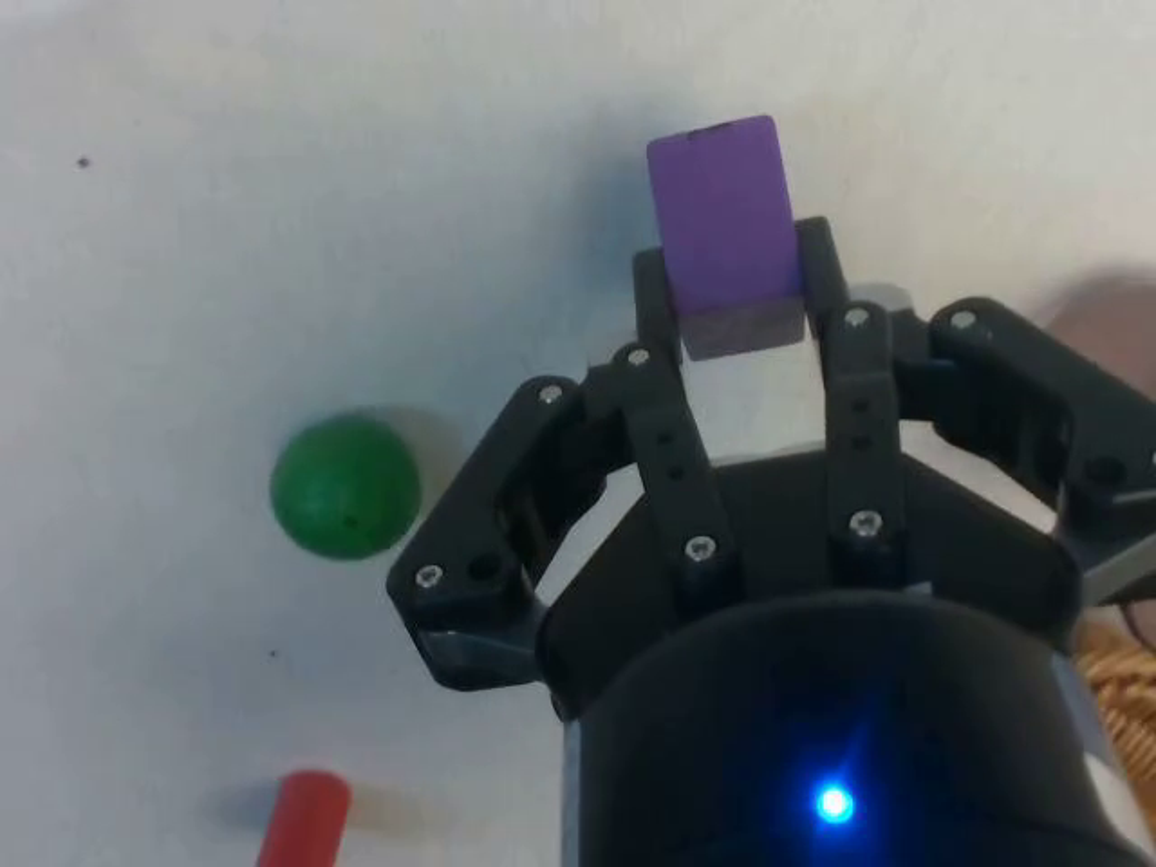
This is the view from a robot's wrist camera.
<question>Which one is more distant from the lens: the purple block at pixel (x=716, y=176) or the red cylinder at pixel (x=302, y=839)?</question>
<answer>red cylinder</answer>
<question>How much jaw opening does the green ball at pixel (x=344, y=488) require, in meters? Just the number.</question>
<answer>0.042</answer>
